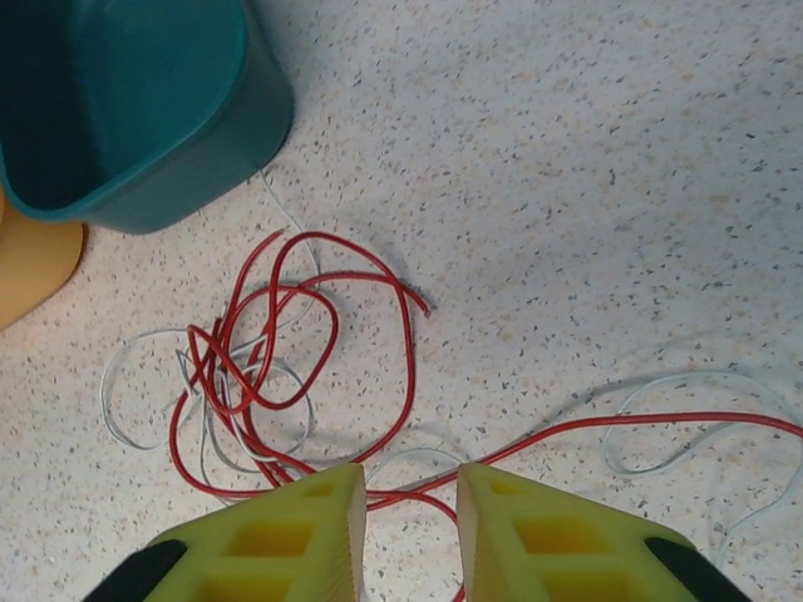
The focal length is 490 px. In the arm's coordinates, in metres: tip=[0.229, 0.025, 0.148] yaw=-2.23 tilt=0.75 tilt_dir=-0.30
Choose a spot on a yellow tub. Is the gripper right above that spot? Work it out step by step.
Yellow tub: at (40, 253)
Going straight down, the gripper lands at: (503, 449)
Error right in the image ≈ -0.262 m
Error up in the image ≈ 0.111 m
Image right, in the arm's axes = (cos(yaw), sin(yaw)) = (cos(-2.23), sin(-2.23)) = (-0.612, -0.790)
Image up, in the arm's axes = (-sin(yaw), cos(yaw)) = (0.790, -0.612)
Move = error right · image right + error up · image up = -0.262 · (-0.612, -0.790) + 0.111 · (0.790, -0.612) = (0.248, 0.139) m
Target = tip + move = (0.229, 0.025) + (0.248, 0.139) = (0.477, 0.164) m
Distance to move = √(0.248² + 0.139²) = 0.284 m
Lined up (within 0.02 m)? 0.284 ≥ 0.02, so no
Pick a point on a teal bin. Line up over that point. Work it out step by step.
Teal bin: at (143, 107)
Going straight down, the gripper lands at: (503, 449)
Error right in the image ≈ -0.229 m
Error up in the image ≈ 0.221 m
Image right, in the arm's axes = (cos(yaw), sin(yaw)) = (cos(-2.23), sin(-2.23)) = (-0.612, -0.790)
Image up, in the arm's axes = (-sin(yaw), cos(yaw)) = (0.790, -0.612)
Move = error right · image right + error up · image up = -0.229 · (-0.612, -0.790) + 0.221 · (0.790, -0.612) = (0.315, 0.046) m
Target = tip + move = (0.229, 0.025) + (0.315, 0.046) = (0.544, 0.071) m
Distance to move = √(0.315² + 0.046²) = 0.318 m
Lined up to begin with (within 0.02 m)? 0.318 ≥ 0.02, so no
